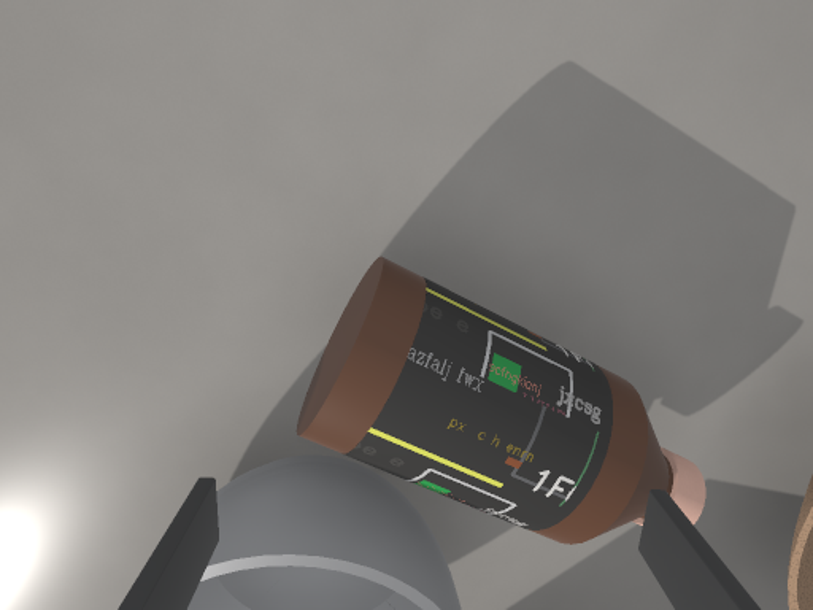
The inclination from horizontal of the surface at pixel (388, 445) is 18 degrees.
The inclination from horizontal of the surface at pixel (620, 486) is 15 degrees.
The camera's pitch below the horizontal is 70 degrees.
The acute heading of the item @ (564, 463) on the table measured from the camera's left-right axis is 28 degrees.
